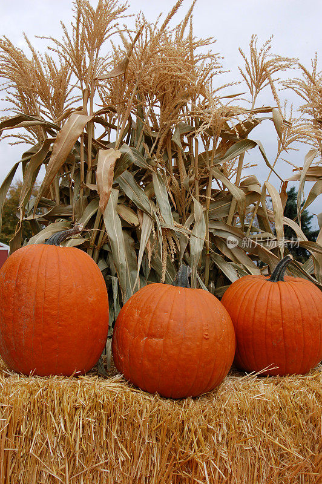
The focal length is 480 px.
Can you tell whether the large pumpkin at (174, 340) is broader than 0.7 ft? Yes or no?
Yes.

how far away is the large pumpkin at (174, 340) from the pumpkin stem at (63, 235)
Use feet. Tell me briefly.
Roughly 1.4 ft in a straight line.

Before I go further, how long is the pumpkin stem at (63, 235) in feet? Tell me briefly.
0.4 ft end to end.

